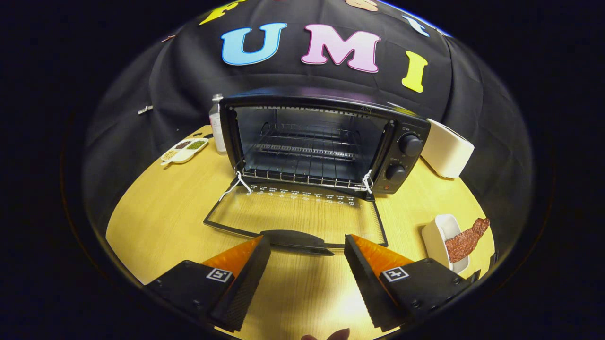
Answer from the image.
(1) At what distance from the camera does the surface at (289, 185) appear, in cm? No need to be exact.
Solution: 30 cm.
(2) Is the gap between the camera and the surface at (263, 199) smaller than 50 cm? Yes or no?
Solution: Yes.
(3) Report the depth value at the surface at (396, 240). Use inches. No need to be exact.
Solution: 8 in.
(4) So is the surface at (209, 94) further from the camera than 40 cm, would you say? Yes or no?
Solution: Yes.
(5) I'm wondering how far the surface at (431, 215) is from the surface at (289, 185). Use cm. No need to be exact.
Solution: 32 cm.
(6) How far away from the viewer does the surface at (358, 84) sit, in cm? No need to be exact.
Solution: 56 cm.
